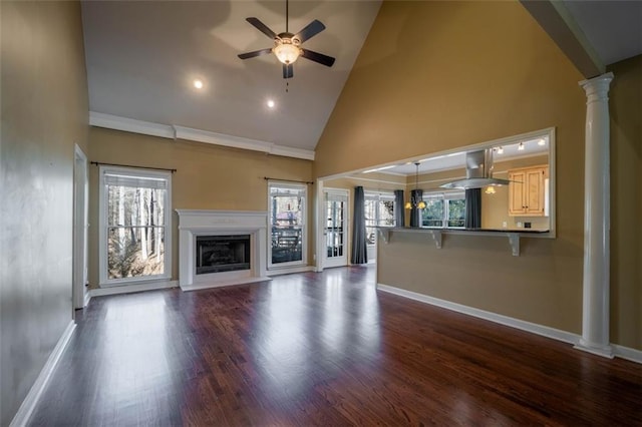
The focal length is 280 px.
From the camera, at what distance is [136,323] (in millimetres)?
3545

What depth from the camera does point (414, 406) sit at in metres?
1.99

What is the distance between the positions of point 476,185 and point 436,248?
1170 mm

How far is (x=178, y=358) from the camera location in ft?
8.74

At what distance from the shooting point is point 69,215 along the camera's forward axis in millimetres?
3119

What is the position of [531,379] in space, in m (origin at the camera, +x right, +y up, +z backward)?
(1.73, -1.37, -2.33)

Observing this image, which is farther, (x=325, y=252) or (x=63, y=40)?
(x=325, y=252)

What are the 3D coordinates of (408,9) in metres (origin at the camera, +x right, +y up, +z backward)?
(1.39, 3.22, -4.47)

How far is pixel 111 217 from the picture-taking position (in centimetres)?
495

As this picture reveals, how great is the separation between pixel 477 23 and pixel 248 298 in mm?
5168

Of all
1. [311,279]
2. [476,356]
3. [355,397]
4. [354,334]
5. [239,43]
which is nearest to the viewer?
[355,397]

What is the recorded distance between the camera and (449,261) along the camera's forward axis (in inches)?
166

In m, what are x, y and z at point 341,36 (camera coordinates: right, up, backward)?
(0.36, 3.10, -4.95)

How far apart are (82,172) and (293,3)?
4007 mm

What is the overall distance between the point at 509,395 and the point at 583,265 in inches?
68.9

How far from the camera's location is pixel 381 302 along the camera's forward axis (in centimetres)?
448

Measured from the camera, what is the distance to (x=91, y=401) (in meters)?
2.04

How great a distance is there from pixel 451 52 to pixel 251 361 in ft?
15.0

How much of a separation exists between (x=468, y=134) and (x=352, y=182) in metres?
4.50

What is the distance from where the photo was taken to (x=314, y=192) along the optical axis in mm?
7223

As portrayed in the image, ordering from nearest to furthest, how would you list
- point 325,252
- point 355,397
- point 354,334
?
point 355,397 < point 354,334 < point 325,252

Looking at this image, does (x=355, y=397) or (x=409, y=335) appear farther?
(x=409, y=335)
